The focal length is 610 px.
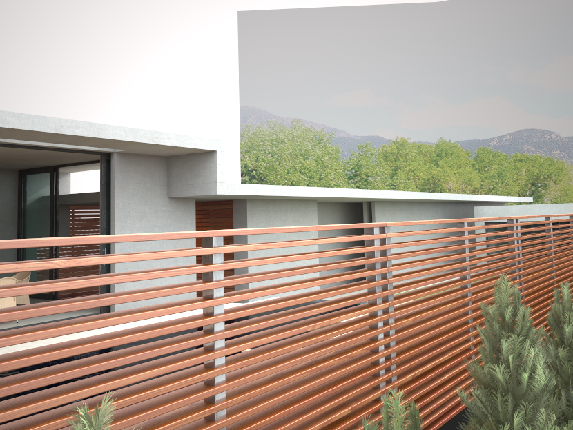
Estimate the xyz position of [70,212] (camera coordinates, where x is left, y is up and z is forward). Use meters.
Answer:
(6.18, 0.08, 17.75)

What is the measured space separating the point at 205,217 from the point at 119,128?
6.57m

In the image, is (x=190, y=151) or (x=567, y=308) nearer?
(x=567, y=308)

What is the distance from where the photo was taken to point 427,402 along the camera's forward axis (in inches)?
202

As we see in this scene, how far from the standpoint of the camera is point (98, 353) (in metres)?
8.89

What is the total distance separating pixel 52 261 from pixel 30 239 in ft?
0.42

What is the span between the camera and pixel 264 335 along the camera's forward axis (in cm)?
353

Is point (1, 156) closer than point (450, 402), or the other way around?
point (450, 402)

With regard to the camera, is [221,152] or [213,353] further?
[221,152]

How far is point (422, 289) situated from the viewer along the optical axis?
17.7 ft

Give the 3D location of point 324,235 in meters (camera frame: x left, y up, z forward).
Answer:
(-1.33, -0.72, 21.57)

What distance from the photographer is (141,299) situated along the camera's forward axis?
274cm

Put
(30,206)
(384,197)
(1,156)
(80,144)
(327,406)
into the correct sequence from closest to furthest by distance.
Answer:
(327,406)
(80,144)
(1,156)
(30,206)
(384,197)

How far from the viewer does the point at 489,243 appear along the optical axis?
660cm

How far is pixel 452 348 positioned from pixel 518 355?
1.24 m

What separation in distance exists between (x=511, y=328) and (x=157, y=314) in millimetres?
2822

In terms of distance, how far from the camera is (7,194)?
51.8 feet

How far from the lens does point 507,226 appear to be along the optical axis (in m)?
7.17

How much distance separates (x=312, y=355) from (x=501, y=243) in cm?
2293

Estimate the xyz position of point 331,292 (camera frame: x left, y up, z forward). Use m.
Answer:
(-0.29, -0.50, 4.00)

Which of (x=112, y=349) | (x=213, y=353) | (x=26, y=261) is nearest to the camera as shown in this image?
(x=26, y=261)

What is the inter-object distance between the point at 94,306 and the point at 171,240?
11376 mm

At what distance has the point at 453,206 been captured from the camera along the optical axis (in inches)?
1093
